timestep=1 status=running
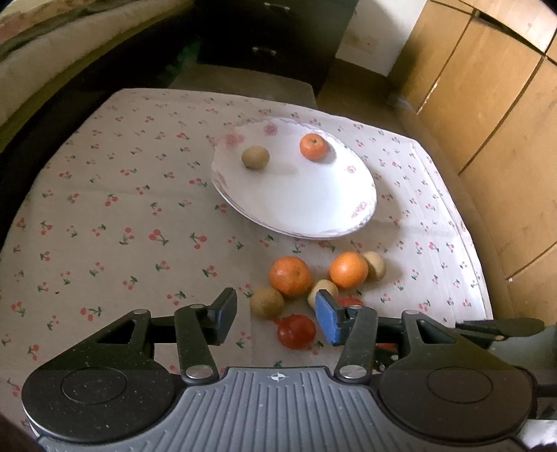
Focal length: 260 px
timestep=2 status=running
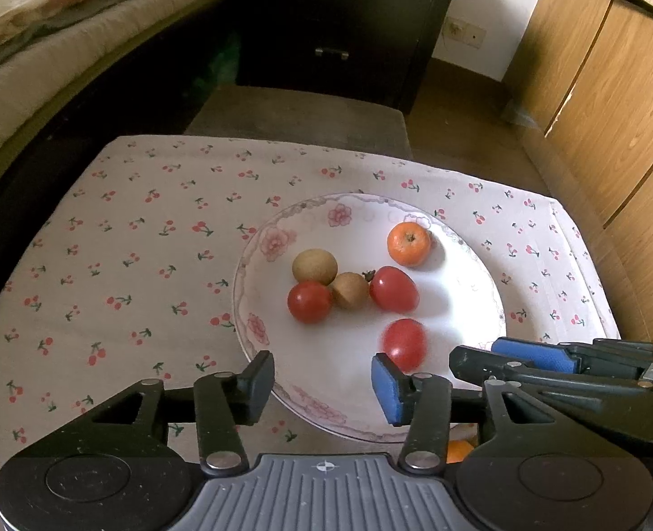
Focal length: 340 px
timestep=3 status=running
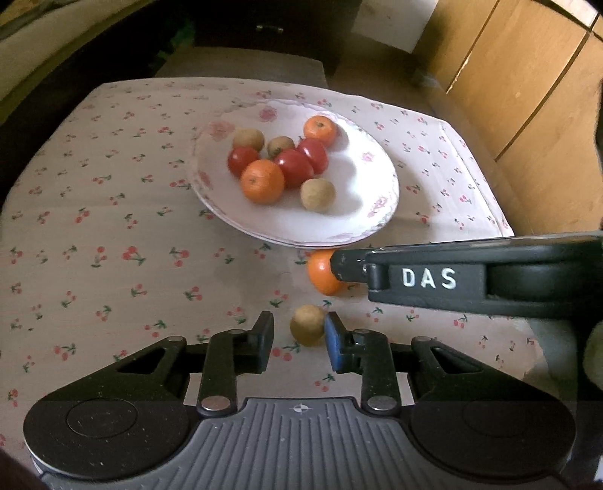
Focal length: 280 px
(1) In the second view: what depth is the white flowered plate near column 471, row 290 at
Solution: 9.5 inches.
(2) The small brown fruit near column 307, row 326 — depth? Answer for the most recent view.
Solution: 5.7 inches.
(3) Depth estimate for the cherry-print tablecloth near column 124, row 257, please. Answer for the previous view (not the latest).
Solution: 9.1 inches.
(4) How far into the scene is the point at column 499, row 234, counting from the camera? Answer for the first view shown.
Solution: 23.1 inches.
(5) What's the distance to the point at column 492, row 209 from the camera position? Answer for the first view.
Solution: 24.3 inches.
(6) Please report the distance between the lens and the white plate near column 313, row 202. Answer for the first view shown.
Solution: 11.1 inches.
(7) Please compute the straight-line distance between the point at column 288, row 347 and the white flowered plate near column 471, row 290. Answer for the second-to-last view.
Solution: 5.6 inches.
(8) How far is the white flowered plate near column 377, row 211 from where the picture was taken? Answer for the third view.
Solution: 9.0 inches.
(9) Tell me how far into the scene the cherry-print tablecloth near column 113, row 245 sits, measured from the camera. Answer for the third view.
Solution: 7.3 inches.
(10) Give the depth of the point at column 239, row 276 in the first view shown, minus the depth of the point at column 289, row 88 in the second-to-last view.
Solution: -27.2 inches.
